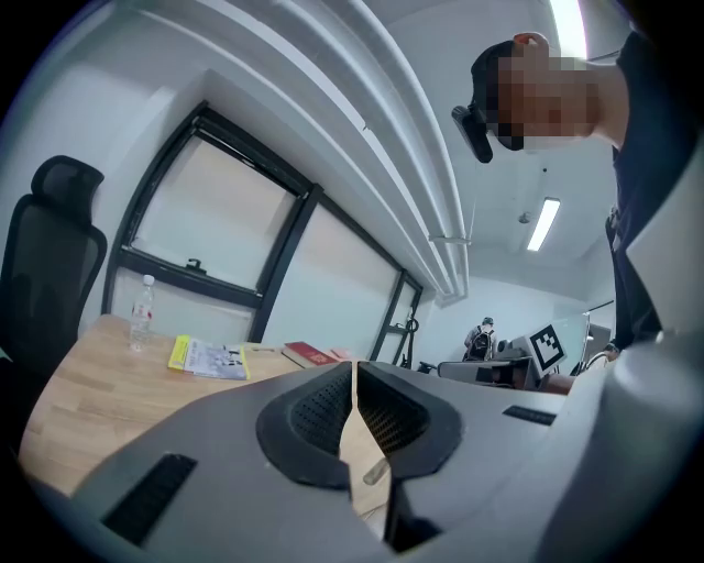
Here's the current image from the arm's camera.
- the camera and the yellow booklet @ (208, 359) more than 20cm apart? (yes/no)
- yes
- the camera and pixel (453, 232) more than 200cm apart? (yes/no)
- no
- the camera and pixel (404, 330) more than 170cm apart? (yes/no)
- yes
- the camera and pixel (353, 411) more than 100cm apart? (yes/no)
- no
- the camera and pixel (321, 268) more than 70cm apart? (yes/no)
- yes
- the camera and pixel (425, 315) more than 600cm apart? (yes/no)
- no
